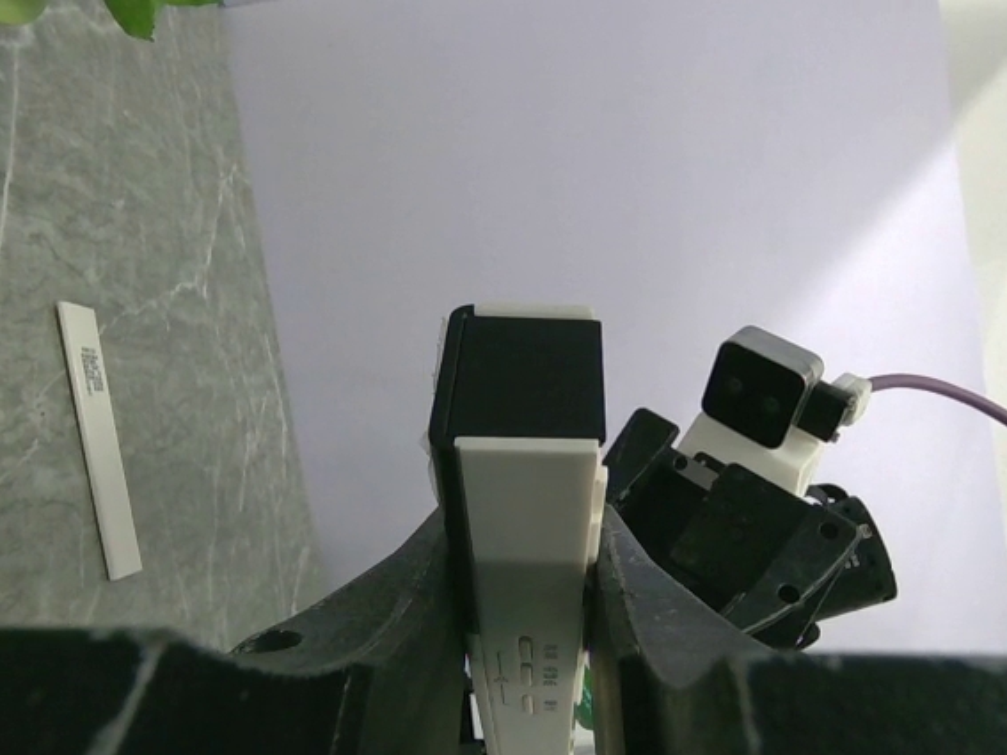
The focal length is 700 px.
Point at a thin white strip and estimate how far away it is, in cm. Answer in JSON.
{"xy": [77, 320], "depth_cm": 37.4}
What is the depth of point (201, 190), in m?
0.608
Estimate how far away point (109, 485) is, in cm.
37.8
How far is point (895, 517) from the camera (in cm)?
85.3
